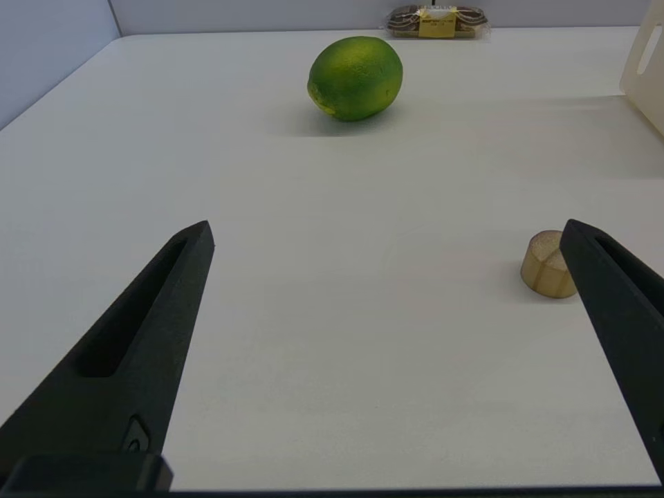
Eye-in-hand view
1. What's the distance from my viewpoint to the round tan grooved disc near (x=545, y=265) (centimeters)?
22.0cm from the camera.
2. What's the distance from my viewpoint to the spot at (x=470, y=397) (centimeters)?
18.8cm from the camera.
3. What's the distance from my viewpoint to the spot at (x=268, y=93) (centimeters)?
44.4cm from the camera.
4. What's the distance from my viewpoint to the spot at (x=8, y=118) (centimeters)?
41.9cm from the camera.
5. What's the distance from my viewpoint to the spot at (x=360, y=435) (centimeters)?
18.0cm from the camera.
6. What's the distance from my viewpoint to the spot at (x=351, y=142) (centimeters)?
36.0cm from the camera.
